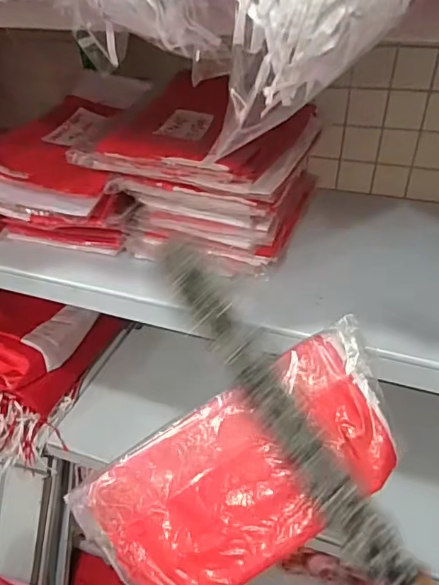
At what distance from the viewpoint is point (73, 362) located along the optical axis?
91.7 centimetres

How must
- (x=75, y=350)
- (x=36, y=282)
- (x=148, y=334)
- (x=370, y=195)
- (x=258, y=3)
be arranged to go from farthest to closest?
(x=148, y=334)
(x=75, y=350)
(x=370, y=195)
(x=36, y=282)
(x=258, y=3)

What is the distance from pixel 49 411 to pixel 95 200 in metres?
0.447

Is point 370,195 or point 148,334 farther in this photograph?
point 148,334

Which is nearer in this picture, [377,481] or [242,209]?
[377,481]

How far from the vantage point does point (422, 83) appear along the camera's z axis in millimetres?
698

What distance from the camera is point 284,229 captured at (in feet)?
2.073

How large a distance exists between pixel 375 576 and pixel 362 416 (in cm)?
12.9

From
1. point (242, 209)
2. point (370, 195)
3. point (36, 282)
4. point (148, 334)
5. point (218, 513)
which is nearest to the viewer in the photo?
point (218, 513)

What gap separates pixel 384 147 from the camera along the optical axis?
0.762 m

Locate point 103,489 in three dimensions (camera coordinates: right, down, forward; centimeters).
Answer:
(-9.4, 15.8, 38.4)

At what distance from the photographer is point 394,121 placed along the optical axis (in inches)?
29.07

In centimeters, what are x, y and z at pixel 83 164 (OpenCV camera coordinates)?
(-15.4, -14.0, 58.3)

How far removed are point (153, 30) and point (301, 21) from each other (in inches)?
3.77

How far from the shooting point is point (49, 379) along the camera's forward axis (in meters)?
0.865

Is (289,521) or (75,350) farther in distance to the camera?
(75,350)

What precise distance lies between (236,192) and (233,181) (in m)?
0.012

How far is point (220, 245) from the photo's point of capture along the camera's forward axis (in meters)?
0.592

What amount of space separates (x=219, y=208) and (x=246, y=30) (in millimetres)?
287

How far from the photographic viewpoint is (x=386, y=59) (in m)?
0.697

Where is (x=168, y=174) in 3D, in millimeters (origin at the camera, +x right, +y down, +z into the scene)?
(-56, -123, 558)

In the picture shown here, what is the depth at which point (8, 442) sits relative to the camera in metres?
0.845

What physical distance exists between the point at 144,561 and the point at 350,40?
38.0 cm
